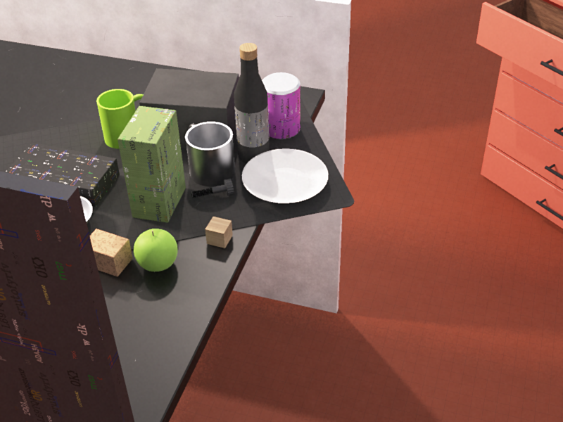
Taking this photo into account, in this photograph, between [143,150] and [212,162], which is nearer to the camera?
[143,150]

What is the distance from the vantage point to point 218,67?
1934 millimetres

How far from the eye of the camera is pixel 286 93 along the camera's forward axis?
149.6cm

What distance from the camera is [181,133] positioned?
1.532 metres

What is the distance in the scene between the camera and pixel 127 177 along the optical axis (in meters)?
1.345

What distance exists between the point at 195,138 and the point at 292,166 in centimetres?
18.5

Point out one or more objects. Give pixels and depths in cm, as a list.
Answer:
- box (68,169): 144.6 cm

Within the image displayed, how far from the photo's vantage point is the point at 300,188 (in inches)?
57.07

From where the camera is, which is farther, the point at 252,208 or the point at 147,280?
the point at 252,208

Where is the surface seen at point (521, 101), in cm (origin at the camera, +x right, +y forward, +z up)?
(75.4, 253.6, 34.3)

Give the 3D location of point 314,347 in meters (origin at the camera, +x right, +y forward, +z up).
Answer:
(0.095, 2.287, -0.385)

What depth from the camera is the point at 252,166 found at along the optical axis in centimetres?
147.9

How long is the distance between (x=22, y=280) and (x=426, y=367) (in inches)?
62.95

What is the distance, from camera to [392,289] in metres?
2.447

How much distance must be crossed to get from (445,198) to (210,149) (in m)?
1.512

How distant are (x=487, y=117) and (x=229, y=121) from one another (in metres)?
1.832

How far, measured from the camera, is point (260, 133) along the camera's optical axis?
1470 millimetres

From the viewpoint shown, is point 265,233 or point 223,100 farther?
point 265,233
